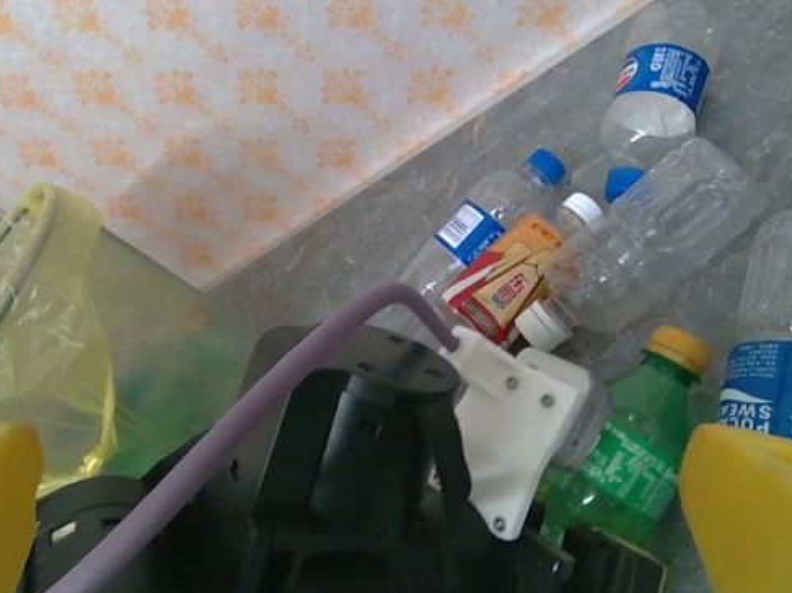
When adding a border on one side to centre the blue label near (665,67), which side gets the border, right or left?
right
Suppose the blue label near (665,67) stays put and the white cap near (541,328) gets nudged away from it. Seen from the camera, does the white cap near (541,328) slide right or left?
left
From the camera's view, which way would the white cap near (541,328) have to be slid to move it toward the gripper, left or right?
left
